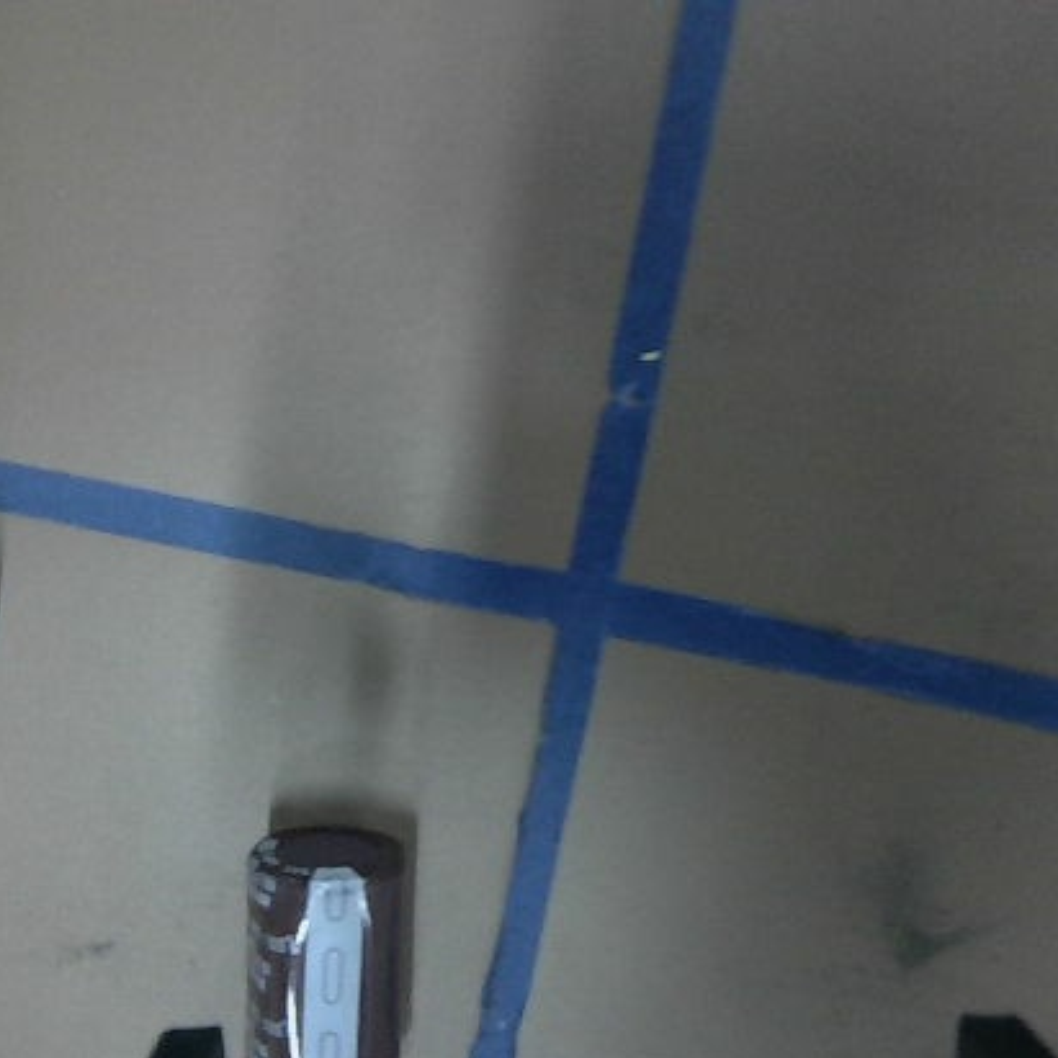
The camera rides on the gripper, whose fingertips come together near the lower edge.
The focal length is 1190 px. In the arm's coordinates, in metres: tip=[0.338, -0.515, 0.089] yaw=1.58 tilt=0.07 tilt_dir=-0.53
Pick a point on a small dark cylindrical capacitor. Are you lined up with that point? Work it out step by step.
Small dark cylindrical capacitor: at (323, 886)
Going straight down, the gripper lands at: (563, 842)
Offset right in the image: about -0.044 m
Offset up in the image: about 0.001 m
Image right, in the arm's axes = (cos(yaw), sin(yaw)) = (cos(1.58), sin(1.58)) = (-0.009, 1.000)
Image up, in the arm's axes = (-sin(yaw), cos(yaw)) = (-1.000, -0.009)
Move = offset right * image right + offset up * image up = -0.044 * (-0.009, 1.000) + 0.001 * (-1.000, -0.009) = (-0.001, -0.044) m
Target = tip + move = (0.338, -0.515) + (-0.001, -0.044) = (0.337, -0.559) m
Distance to move = sqrt((-0.001)^2 + (-0.044)^2) = 0.044 m
Lined up (within 0.02 m)? 0.044 >= 0.02, so no
